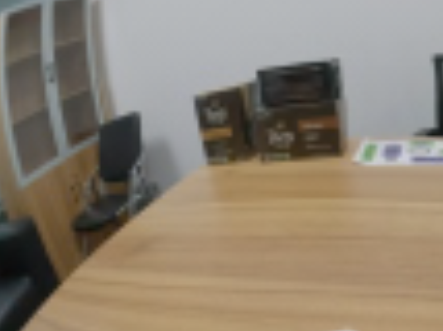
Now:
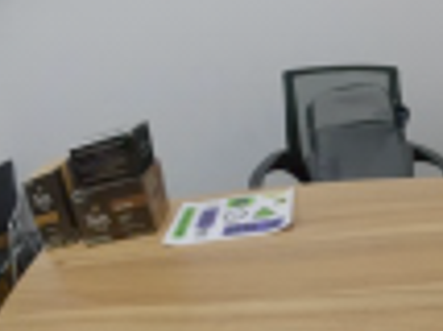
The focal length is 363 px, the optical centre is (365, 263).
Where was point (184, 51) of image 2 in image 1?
[330, 29]
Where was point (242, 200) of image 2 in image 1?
[422, 142]
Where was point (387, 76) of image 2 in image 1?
out of view
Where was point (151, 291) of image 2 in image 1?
[348, 191]
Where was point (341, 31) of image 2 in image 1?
out of view
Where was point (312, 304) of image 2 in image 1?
out of view
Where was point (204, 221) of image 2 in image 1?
[390, 152]
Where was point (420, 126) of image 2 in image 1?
out of view
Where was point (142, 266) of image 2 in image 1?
[333, 176]
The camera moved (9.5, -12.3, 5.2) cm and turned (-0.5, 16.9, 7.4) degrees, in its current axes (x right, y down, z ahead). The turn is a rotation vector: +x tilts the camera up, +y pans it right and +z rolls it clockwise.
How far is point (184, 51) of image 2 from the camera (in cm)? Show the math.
In image 1: (330, 29)
Lens distortion: too large to triangulate
Estimated depth ~ 132.1 cm
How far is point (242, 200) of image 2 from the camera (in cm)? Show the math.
In image 1: (422, 142)
Lens distortion: too large to triangulate
Estimated depth ~ 58.9 cm
